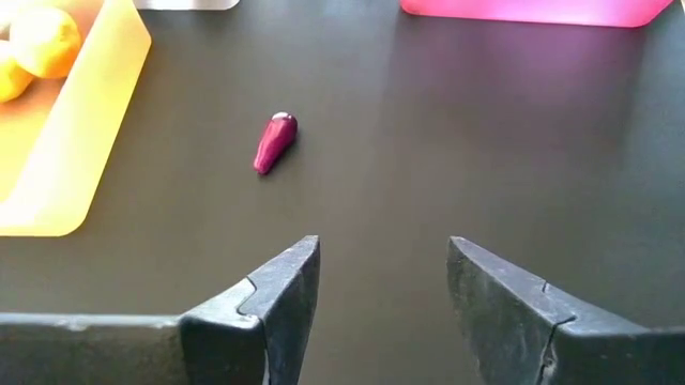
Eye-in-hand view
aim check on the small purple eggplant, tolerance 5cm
No
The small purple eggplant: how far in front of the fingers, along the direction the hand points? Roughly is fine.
About 19cm
